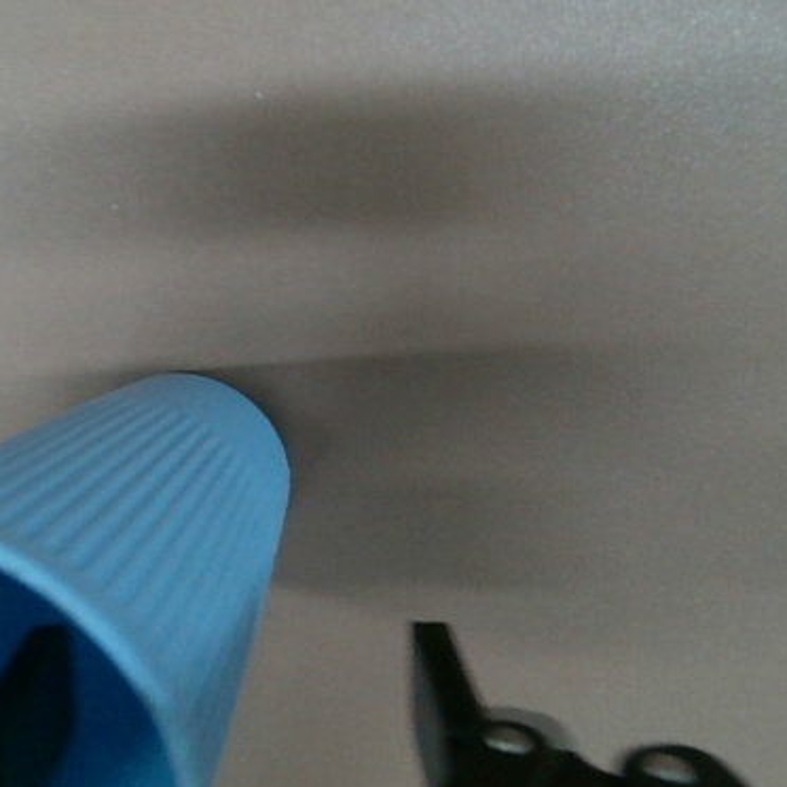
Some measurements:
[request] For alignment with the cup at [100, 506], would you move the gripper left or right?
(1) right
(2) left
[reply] 2
